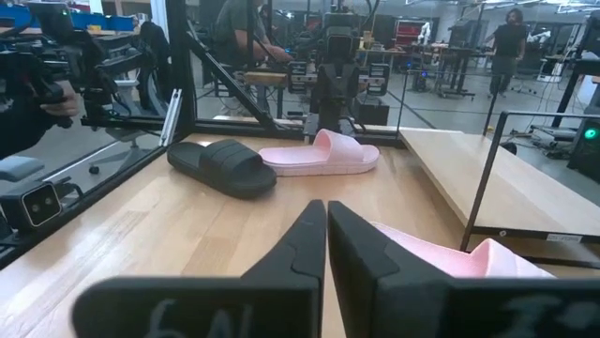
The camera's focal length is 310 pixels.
the black slide near (223, 164) est. width - 0.087 meters
closest to lens, the pink slide near (336, 156) or the black slide near (223, 164) - The black slide
